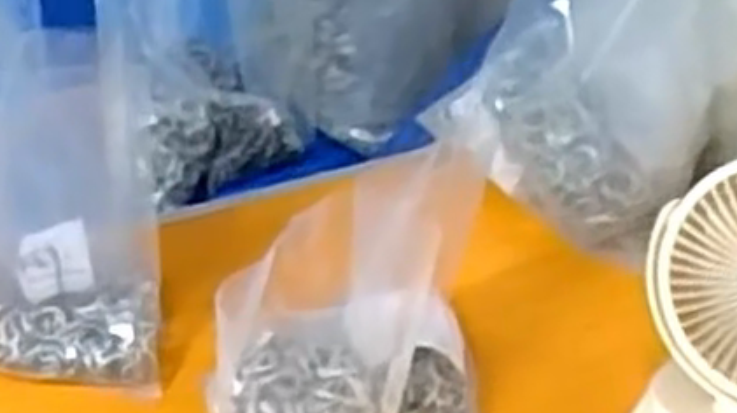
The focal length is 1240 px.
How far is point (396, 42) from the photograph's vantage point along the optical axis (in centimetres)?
96.3

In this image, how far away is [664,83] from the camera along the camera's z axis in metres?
0.751

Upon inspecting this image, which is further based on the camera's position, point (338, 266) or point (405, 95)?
point (405, 95)

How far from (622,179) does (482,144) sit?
4.91 inches

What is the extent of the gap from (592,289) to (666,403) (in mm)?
118

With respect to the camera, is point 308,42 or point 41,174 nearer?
point 41,174

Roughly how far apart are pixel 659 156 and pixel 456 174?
18.3 cm

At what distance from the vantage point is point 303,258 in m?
0.603

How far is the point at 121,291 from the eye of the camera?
2.363 feet

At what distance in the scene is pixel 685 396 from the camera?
0.689 m

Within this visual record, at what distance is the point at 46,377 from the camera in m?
0.700

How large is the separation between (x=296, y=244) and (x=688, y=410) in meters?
0.249

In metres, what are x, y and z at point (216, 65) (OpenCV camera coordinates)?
(-0.126, -0.116, 1.026)

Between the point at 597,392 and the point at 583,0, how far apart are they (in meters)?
0.239

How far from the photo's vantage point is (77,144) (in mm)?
669

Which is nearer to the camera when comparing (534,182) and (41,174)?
(41,174)

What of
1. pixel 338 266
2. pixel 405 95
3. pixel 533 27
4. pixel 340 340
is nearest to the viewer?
pixel 338 266

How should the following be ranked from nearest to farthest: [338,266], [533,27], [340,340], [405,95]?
1. [338,266]
2. [340,340]
3. [533,27]
4. [405,95]

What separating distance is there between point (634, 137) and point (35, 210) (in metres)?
0.363

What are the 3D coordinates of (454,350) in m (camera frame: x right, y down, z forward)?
(0.049, 0.083, 0.707)

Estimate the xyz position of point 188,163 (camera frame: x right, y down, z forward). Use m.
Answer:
(-0.146, -0.035, 1.005)

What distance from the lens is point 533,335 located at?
0.767m

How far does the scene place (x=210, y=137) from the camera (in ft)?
3.319
